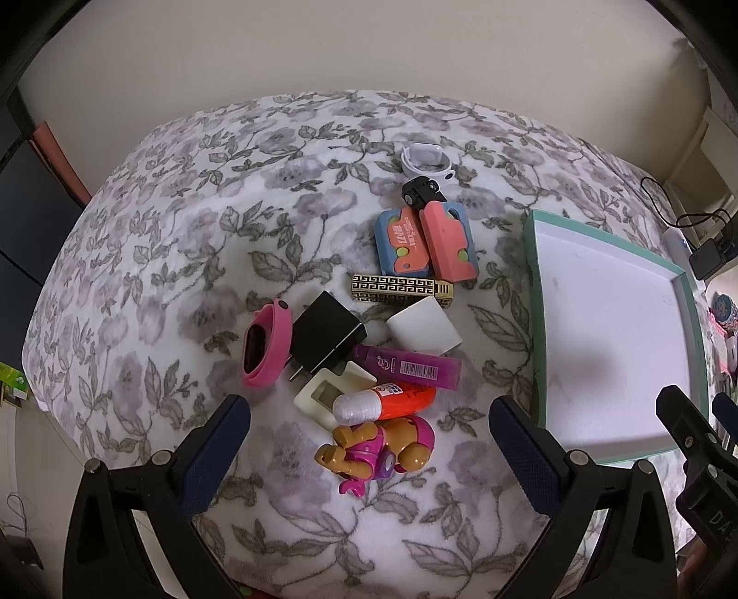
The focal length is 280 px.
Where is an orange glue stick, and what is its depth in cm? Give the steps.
Location: (390, 400)
Opposite edges: (381, 384), (387, 419)
Span in pixels = sqrt((387 - 381)^2 + (419 - 384)^2) = 36 px
Actual span ≈ 2.1 cm
Depth = focal length * actual span / span in pixels = 280 * 2.1 / 36 = 16.3 cm
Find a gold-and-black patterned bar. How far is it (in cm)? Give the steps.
Location: (367, 288)
Opposite edges: (351, 287), (453, 295)
Span in pixels = sqrt((453 - 351)^2 + (295 - 287)^2) = 102 px
Actual span ≈ 8.0 cm
Depth = focal length * actual span / span in pixels = 280 * 8.0 / 102 = 22.0 cm
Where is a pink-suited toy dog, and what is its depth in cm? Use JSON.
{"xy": [367, 452], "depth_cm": 14.4}
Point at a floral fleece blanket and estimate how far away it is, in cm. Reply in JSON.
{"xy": [244, 204], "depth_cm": 29.3}
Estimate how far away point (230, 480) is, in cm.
18.0
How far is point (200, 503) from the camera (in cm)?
6.0
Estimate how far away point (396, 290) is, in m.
0.217
